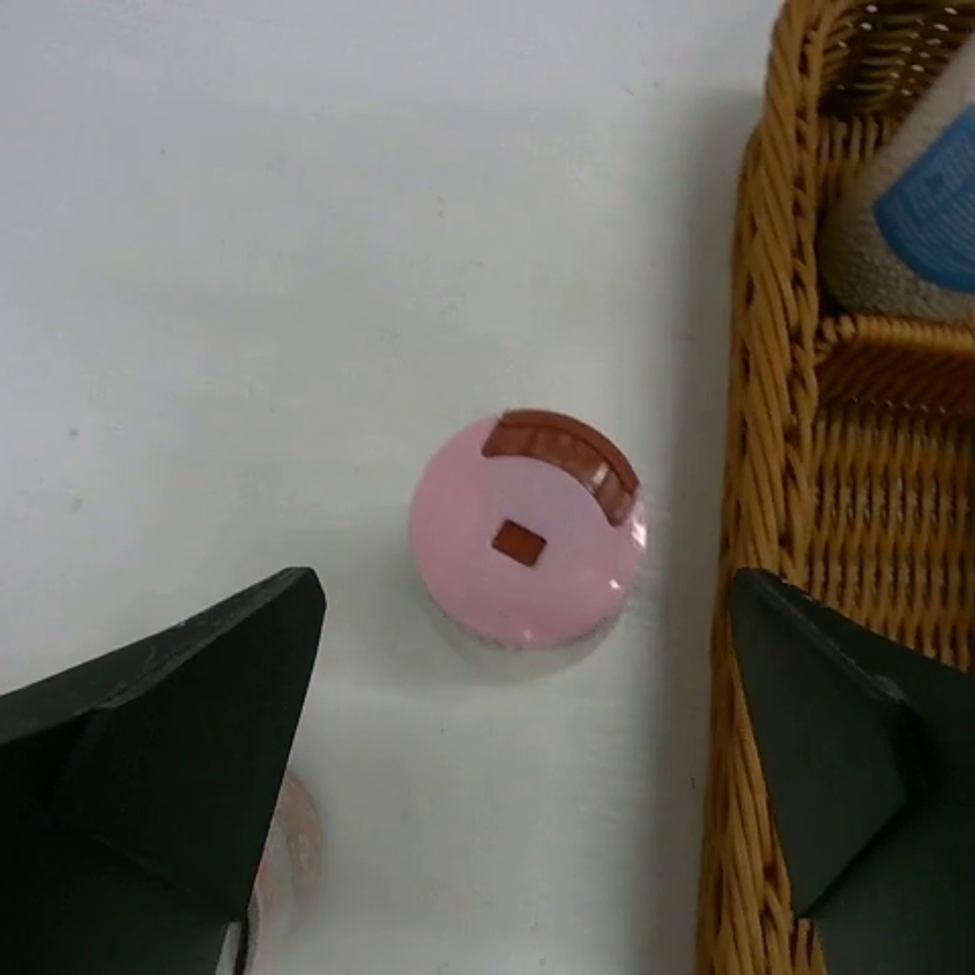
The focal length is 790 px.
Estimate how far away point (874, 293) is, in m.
0.251
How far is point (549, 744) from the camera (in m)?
0.248
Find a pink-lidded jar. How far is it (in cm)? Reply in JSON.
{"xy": [529, 529], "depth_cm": 15.3}
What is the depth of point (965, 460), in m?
0.264
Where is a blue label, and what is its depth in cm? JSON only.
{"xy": [971, 224], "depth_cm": 20.4}
